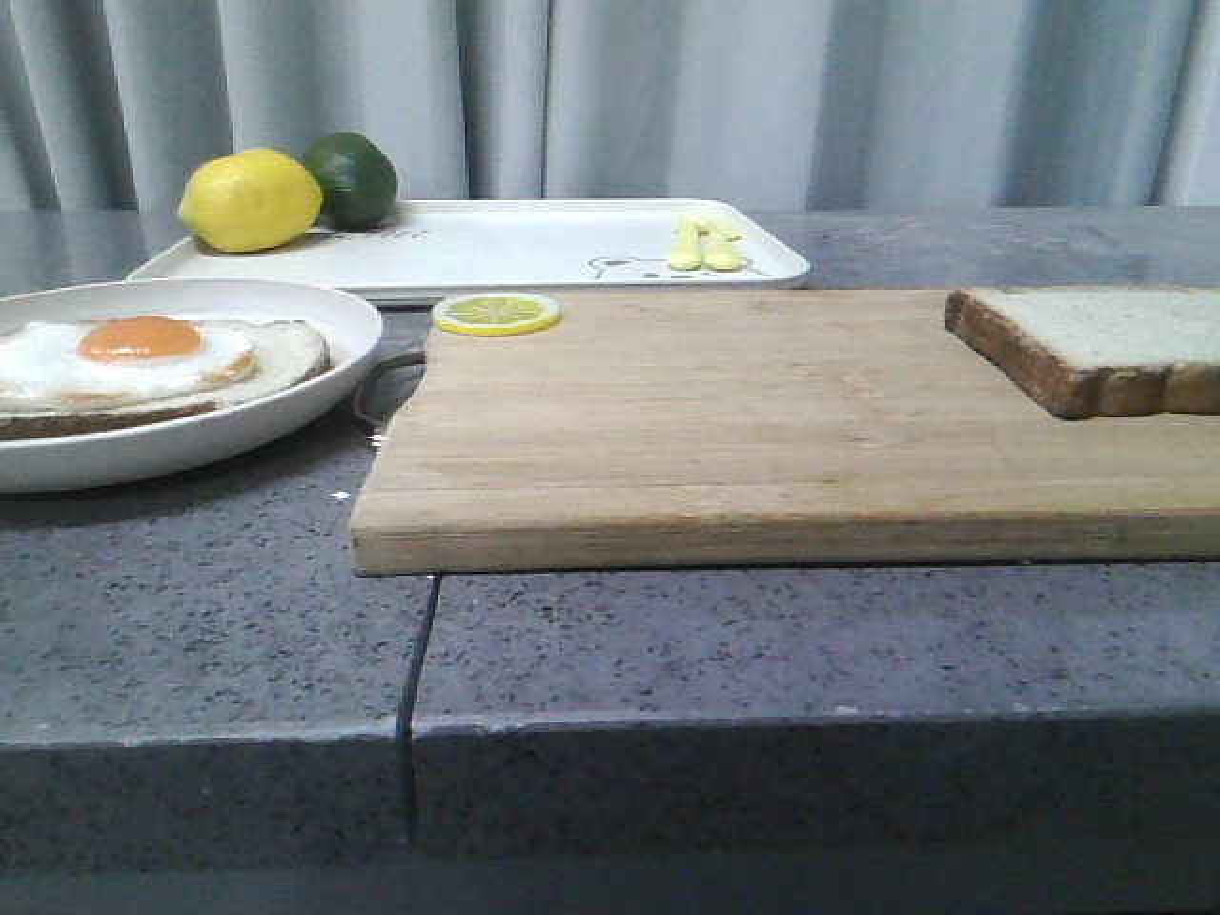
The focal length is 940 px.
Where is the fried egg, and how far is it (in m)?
(100, 359), 0.339 m
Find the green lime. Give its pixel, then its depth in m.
(357, 182), 0.650 m
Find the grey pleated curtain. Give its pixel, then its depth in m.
(107, 105), 0.852 m
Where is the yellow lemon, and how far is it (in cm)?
(239, 201), 58.3 cm
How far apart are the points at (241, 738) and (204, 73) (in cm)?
77.7
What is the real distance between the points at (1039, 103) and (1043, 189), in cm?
7.8
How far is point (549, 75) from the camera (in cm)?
75.4
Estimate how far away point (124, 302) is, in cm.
43.7
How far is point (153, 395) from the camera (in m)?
0.326
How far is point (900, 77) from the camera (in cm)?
83.5
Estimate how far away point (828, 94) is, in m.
0.788
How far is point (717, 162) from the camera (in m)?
0.822
